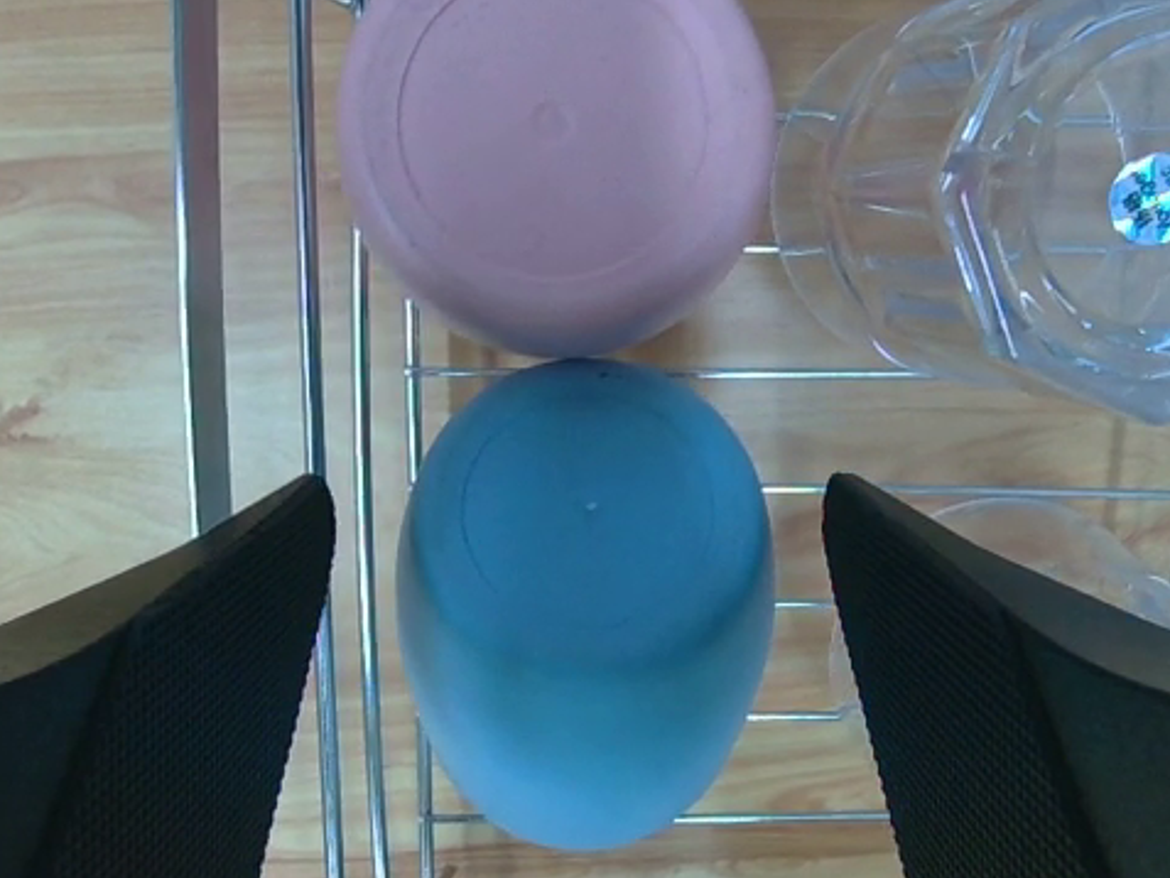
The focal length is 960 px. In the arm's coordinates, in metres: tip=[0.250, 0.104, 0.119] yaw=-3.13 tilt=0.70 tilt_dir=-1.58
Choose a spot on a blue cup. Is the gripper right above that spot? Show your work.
Blue cup: pixel (587, 589)
Spot straight below the gripper: (578, 493)
Gap right in the picture ~ 0.001 m
Gap up in the picture ~ -0.008 m
Picture right, in the arm's axes = (cos(yaw), sin(yaw)) = (cos(-3.13), sin(-3.13)) = (-1.000, -0.012)
Picture up, in the arm's axes = (-sin(yaw), cos(yaw)) = (0.012, -1.000)
Move = gap right * picture right + gap up * picture up = 0.001 * (-1.000, -0.012) + (-0.008) * (0.012, -1.000) = (-0.001, 0.008) m
Goal = tip + move = (0.250, 0.104) + (-0.001, 0.008) = (0.249, 0.112) m
Distance to move = sqrt((-0.001)**2 + 0.008**2) = 0.008 m
Lined up (within 0.02 m)? 0.008 < 0.02, so yes
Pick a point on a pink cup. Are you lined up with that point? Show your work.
Pink cup: pixel (560, 109)
Spot straight below the gripper: (578, 493)
Gap right in the picture ~ -0.002 m
Gap up in the picture ~ 0.055 m
Picture right, in the arm's axes = (cos(yaw), sin(yaw)) = (cos(-3.13), sin(-3.13)) = (-1.000, -0.012)
Picture up, in the arm's axes = (-sin(yaw), cos(yaw)) = (0.012, -1.000)
Move = gap right * picture right + gap up * picture up = -0.002 * (-1.000, -0.012) + 0.055 * (0.012, -1.000) = (0.003, -0.055) m
Goal = tip + move = (0.250, 0.104) + (0.003, -0.055) = (0.253, 0.049) m
Distance to move = sqrt(0.003**2 + (-0.055)**2) = 0.055 m
Lined up (within 0.02 m)? 0.055 >= 0.02, so no
